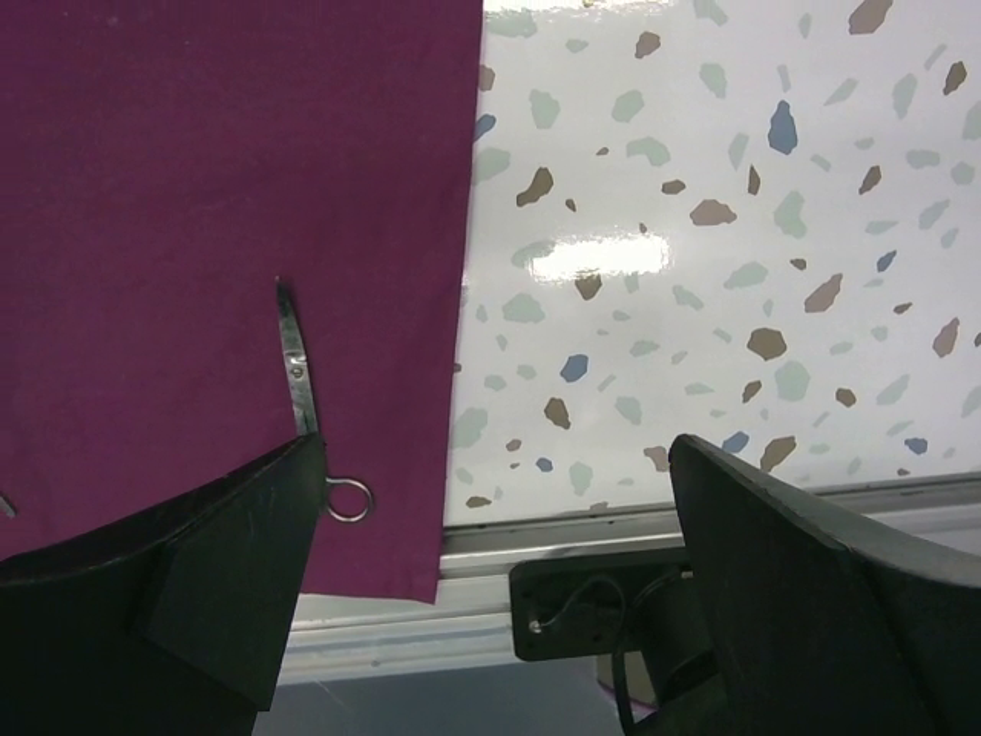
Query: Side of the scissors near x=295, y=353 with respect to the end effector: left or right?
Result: left
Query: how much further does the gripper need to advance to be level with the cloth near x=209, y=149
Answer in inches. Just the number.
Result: 5.7
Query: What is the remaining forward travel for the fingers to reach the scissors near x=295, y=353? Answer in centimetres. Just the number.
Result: 10.6
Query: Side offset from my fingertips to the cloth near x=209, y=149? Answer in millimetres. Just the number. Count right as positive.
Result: -119
